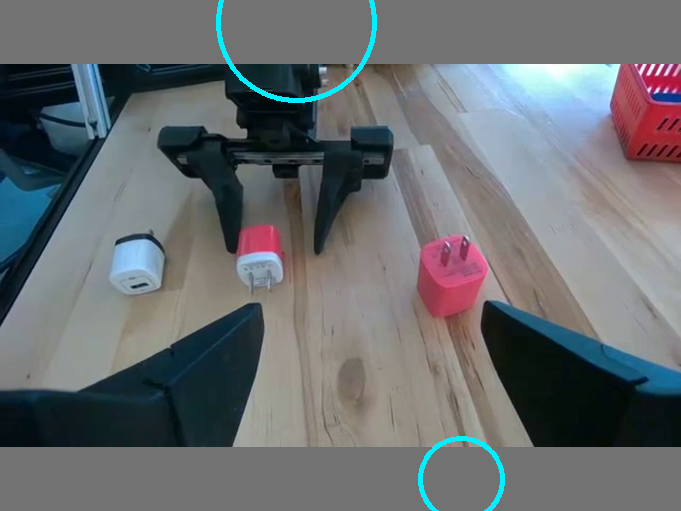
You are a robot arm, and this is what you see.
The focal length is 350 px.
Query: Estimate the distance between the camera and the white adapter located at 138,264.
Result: Approximately 241 millimeters
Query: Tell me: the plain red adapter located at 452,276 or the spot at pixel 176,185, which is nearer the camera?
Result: The plain red adapter located at 452,276
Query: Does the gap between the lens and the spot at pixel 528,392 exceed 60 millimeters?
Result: Yes
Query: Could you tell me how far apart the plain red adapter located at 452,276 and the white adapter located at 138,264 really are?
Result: Approximately 212 millimeters
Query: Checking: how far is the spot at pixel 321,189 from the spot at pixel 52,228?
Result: Approximately 258 millimeters
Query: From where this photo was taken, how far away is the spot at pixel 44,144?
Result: Approximately 1051 millimeters
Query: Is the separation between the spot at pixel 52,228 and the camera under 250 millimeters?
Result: No
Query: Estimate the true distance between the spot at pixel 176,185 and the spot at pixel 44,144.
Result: Approximately 1083 millimeters
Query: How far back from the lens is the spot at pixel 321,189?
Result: Approximately 260 millimeters
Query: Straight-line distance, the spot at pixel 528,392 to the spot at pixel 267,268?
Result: Approximately 185 millimeters
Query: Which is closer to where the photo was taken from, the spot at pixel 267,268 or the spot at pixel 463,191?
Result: The spot at pixel 267,268
